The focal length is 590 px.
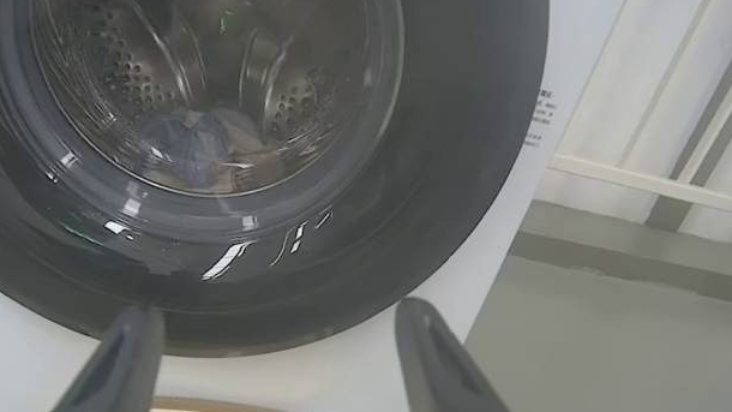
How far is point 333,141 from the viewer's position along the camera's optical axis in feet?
1.494

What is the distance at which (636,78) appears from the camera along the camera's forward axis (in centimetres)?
139.1

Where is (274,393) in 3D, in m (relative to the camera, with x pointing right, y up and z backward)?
(-0.085, -0.175, -0.535)

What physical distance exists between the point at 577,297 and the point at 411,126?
97.2cm

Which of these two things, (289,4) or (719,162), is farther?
(719,162)

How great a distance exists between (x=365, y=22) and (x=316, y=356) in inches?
11.39

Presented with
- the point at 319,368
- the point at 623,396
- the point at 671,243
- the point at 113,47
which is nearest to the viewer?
the point at 113,47

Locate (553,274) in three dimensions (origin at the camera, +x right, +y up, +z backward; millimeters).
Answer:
(407, -155, -1341)

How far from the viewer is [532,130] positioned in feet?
1.520

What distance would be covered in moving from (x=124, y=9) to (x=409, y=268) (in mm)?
283

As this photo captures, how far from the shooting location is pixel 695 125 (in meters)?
1.513

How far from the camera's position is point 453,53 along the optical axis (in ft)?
1.293

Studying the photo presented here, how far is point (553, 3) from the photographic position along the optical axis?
1.382ft

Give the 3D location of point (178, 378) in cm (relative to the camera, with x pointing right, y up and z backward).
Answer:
(-16.7, -15.7, -50.7)

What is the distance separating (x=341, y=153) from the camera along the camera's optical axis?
45.7cm

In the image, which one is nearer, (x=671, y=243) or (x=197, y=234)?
(x=197, y=234)

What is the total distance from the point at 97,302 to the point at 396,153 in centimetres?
25.0

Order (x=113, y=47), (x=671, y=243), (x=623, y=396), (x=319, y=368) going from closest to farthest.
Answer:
(x=113, y=47)
(x=319, y=368)
(x=623, y=396)
(x=671, y=243)

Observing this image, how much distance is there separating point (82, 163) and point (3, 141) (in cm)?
6.1

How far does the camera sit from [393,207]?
0.437m

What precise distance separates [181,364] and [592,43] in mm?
414

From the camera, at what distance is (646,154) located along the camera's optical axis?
4.968 ft

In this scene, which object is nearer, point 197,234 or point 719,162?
point 197,234
